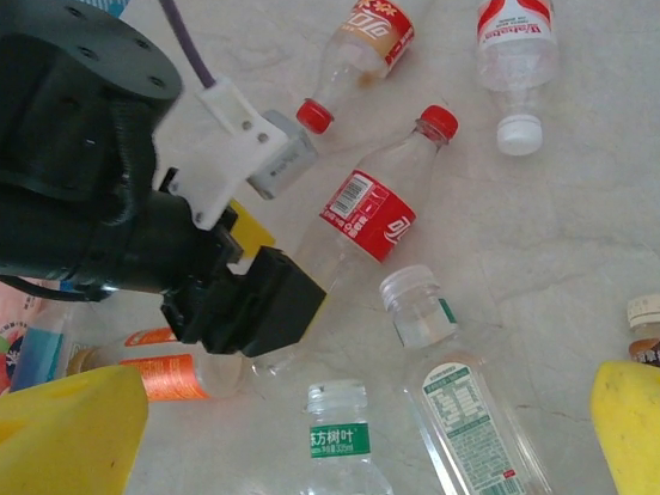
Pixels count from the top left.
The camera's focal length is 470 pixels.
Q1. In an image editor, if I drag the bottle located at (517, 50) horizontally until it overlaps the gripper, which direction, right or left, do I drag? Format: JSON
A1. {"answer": "left"}

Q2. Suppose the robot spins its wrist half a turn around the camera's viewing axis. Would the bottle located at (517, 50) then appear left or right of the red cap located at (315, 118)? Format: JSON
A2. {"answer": "left"}

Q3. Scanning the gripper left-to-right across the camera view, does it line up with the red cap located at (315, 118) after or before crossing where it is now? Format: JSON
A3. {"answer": "before"}

